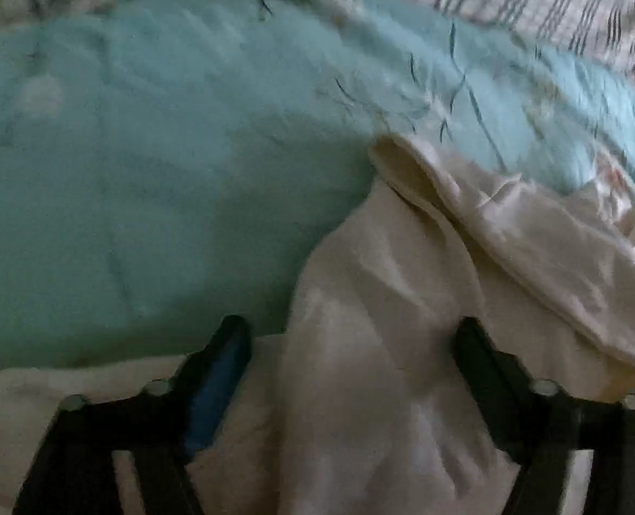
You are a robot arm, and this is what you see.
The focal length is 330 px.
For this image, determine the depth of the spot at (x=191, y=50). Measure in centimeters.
14.7 centimeters.
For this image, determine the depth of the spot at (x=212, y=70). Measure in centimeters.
15.0 centimeters.
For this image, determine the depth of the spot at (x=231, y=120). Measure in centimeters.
15.0 centimeters.
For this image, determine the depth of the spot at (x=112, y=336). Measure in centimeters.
11.5 centimeters.
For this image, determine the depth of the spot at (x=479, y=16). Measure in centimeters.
22.7 centimeters.
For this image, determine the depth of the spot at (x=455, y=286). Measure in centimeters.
12.0 centimeters.
